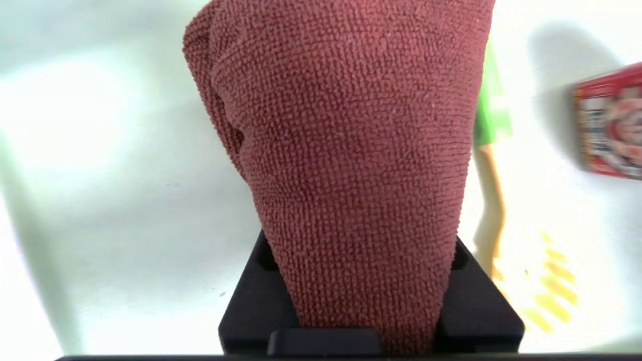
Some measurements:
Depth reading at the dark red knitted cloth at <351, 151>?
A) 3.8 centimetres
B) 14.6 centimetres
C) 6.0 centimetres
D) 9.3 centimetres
C)
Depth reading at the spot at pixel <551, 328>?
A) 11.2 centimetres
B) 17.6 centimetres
B)
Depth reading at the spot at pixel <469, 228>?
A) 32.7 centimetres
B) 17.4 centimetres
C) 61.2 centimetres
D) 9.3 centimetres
B)
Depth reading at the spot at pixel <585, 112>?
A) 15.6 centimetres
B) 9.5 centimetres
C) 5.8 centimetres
A)
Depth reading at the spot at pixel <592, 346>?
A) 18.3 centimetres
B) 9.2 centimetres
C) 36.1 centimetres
A)
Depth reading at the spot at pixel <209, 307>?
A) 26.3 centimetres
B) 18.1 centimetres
B)
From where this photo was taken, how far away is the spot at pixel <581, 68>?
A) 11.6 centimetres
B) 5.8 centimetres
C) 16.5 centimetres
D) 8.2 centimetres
C)
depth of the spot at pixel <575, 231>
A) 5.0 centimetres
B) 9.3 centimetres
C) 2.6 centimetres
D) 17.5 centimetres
D)
